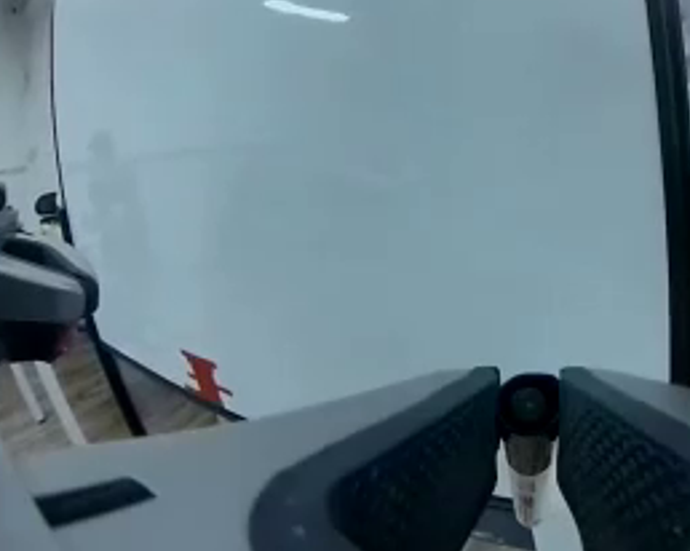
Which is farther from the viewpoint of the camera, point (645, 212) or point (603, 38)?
point (645, 212)

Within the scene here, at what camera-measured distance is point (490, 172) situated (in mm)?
272

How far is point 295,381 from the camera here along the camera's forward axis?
1.711 ft

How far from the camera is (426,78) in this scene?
280mm

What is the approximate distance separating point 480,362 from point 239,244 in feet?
0.999

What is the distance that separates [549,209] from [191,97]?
0.442 metres

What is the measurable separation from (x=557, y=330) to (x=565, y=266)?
0.054 m

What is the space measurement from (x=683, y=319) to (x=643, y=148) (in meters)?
0.126

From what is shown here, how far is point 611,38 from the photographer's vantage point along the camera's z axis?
18.4 centimetres

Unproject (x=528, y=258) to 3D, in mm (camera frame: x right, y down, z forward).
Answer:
(131, -9, 277)

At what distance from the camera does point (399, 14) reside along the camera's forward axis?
0.907ft

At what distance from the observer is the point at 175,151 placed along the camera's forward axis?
54.5 cm

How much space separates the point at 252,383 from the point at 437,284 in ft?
1.153

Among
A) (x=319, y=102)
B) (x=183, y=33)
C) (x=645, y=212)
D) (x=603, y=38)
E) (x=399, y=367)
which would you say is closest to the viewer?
(x=603, y=38)

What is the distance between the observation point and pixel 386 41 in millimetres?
291

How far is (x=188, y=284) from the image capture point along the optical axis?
621 mm

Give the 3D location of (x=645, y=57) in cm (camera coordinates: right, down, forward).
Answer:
(17.6, -13.2, 17.3)

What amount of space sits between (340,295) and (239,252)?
15.6 cm

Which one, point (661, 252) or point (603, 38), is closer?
point (603, 38)

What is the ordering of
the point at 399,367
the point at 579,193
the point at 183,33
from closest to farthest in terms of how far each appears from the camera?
1. the point at 579,193
2. the point at 399,367
3. the point at 183,33

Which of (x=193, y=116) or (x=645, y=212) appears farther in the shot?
(x=193, y=116)

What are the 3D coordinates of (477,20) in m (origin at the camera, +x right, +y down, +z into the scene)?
(0.081, -0.179, 0.238)

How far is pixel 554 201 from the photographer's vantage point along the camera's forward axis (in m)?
0.248
